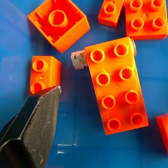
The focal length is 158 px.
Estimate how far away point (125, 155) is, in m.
0.112
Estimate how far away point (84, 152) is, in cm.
11.4
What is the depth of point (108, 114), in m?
0.101
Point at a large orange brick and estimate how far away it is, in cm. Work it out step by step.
Position in the image: (117, 84)
Edges: (108, 41), (128, 130)
Size in the image = √((128 - 108)² + (130 - 41)²) = 91 px
Actual size ≈ 5.9 cm
Distance = focal length · actual size / size in the image = 158 · 5.9 / 91 = 10.2 cm
